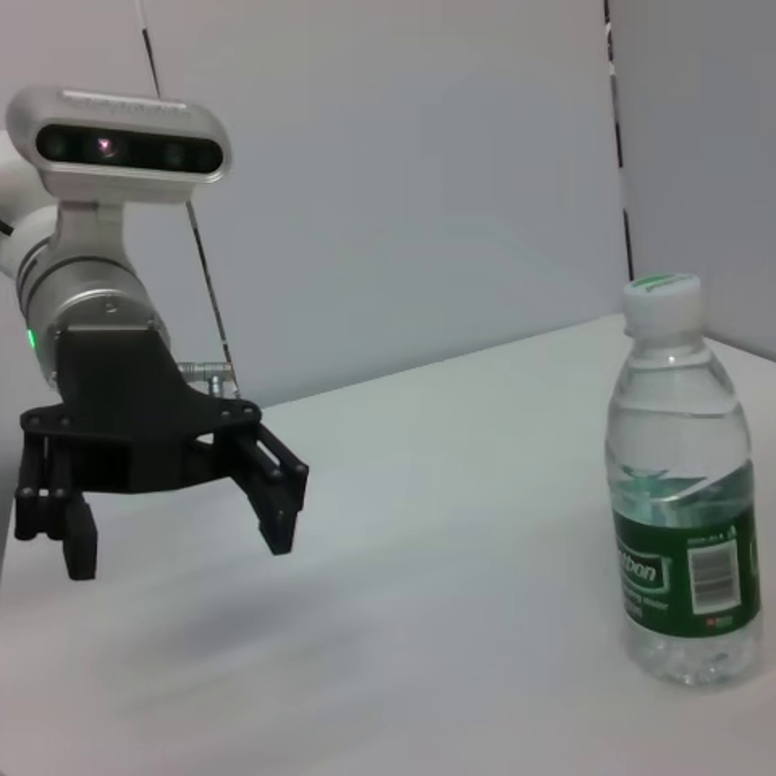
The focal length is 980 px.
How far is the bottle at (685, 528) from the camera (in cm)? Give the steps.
Actual size ≈ 17.9 cm
Endpoints: (661, 275), (700, 684)
Apparent size = √((700 − 661)² + (684 − 275)²) = 411 px
Depth = focal length × actual size ÷ apparent size = 980 × 17.9 ÷ 411 = 42.7 cm
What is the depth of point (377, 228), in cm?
89.2
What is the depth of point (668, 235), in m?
0.90
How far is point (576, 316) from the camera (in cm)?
97.9
